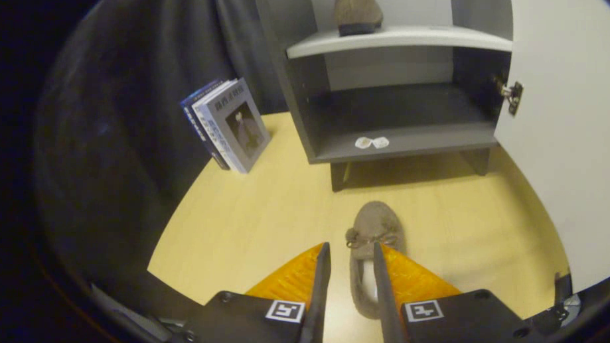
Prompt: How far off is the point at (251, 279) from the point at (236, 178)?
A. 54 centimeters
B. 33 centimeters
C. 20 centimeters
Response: B

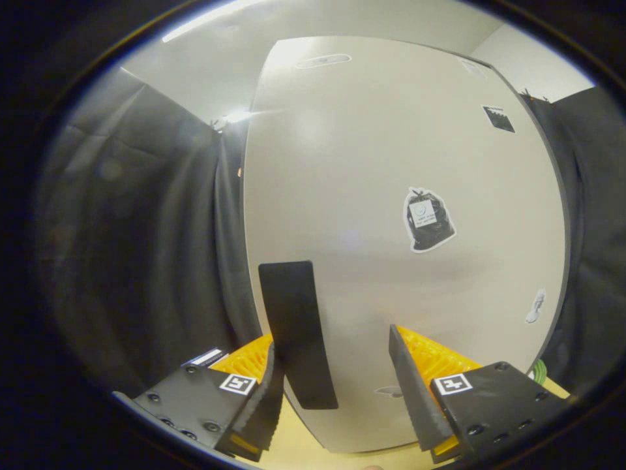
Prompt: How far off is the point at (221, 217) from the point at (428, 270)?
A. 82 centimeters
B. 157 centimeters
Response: A

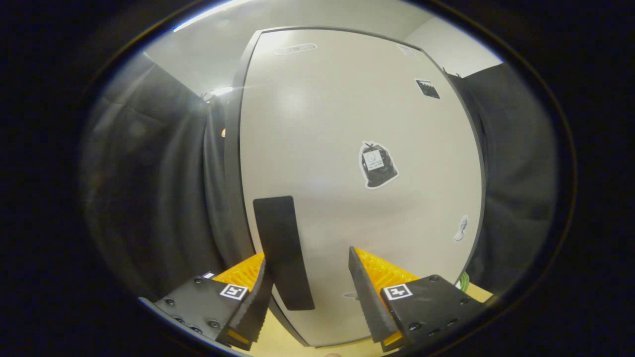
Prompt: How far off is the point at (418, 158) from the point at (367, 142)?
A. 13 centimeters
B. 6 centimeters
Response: B

